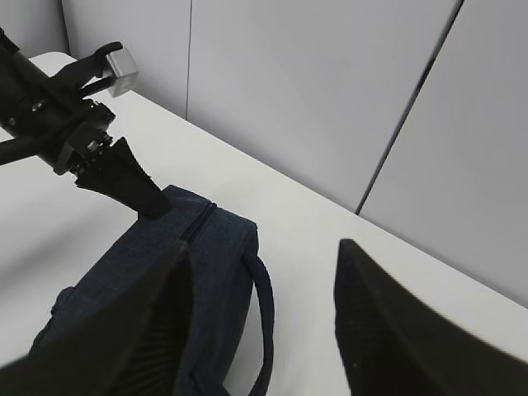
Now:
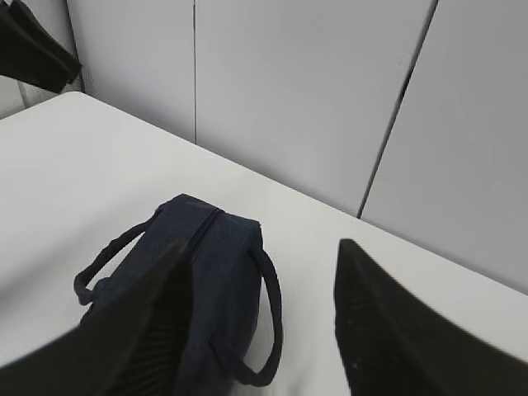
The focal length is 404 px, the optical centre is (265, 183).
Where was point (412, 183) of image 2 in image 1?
[421, 183]
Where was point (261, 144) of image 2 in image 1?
[258, 127]
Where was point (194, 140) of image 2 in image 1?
[185, 116]
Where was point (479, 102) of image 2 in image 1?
[508, 101]
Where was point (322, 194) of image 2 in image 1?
[321, 186]
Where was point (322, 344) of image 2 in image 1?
[314, 354]
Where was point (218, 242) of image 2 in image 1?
[207, 247]
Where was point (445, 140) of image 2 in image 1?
[463, 140]
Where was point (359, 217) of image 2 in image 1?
[358, 213]
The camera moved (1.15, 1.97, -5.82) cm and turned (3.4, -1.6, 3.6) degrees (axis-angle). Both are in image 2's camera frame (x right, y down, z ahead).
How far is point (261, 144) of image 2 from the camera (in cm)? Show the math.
In image 1: (258, 127)
Lens distortion: small
Corrected for the turn = (258, 127) rotated by (-3.4, 1.6, -3.6) degrees = (267, 151)
Disparity in y = 151 − 144 = 7 px, too small to triangulate
Depth by eye ≈ 79.9 cm
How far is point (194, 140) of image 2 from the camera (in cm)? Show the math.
In image 1: (185, 116)
Lens distortion: small
Corrected for the turn = (185, 116) rotated by (-3.4, 1.6, -3.6) degrees = (194, 145)
Disparity in y = 145 − 140 = 5 px, too small to triangulate
Depth by eye ≈ 91.2 cm
